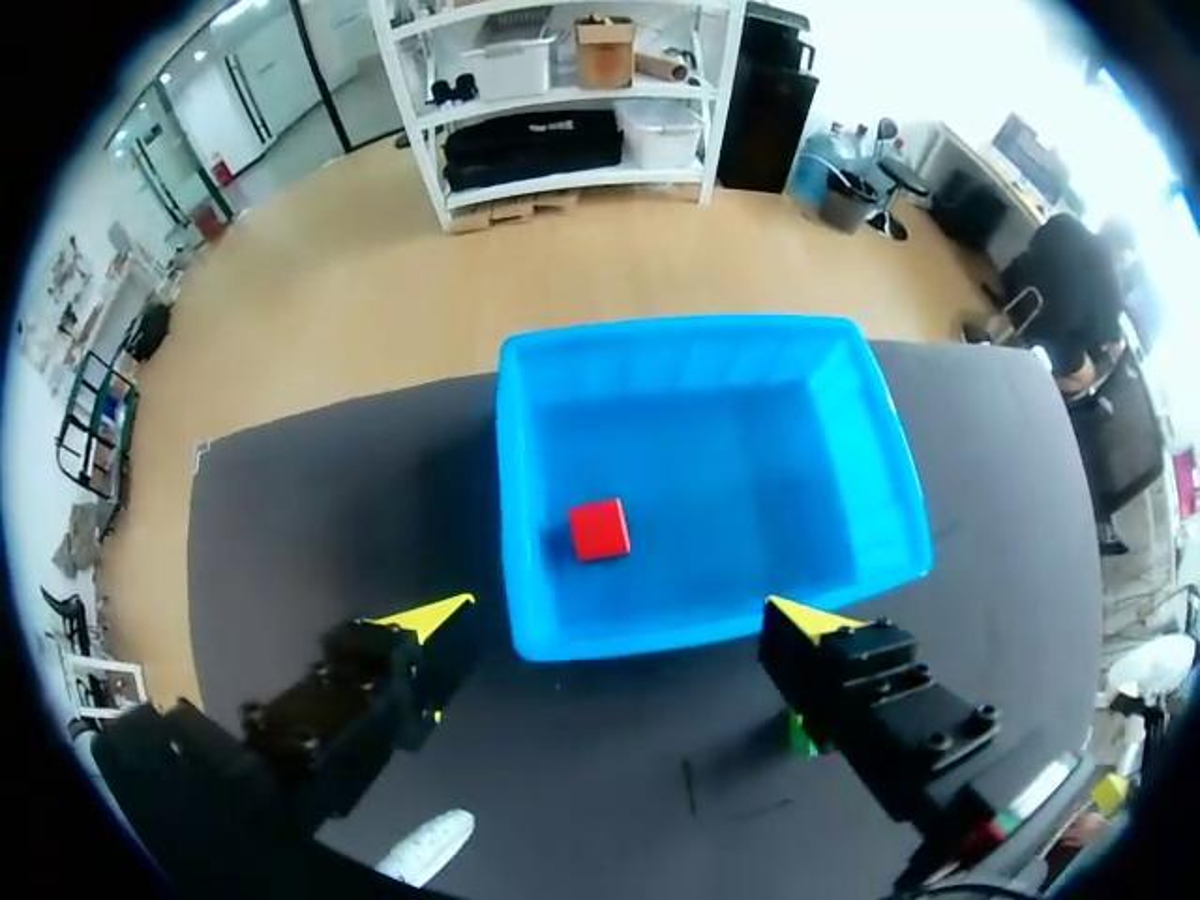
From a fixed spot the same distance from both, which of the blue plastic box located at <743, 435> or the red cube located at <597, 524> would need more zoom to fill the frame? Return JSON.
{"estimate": "the red cube"}
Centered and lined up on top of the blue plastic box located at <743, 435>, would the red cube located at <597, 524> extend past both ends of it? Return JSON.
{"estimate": "no"}
